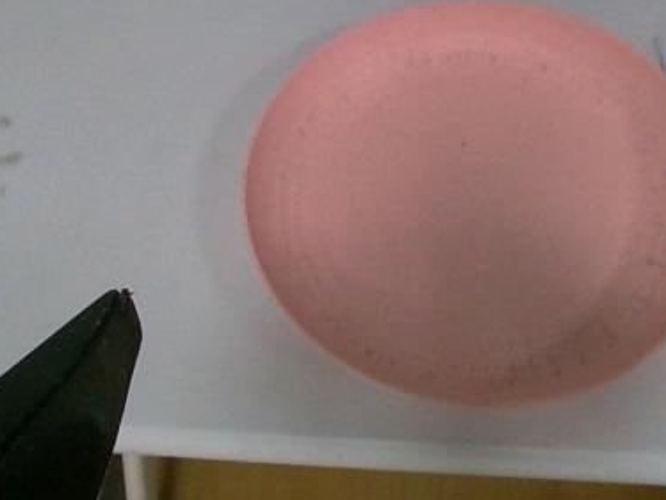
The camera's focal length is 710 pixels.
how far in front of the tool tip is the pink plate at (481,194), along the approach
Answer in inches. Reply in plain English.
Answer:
Roughly 9.0 in.
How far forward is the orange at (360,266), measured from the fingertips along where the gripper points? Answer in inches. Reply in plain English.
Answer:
I'd need a view that shows the orange, and this one doesn't.
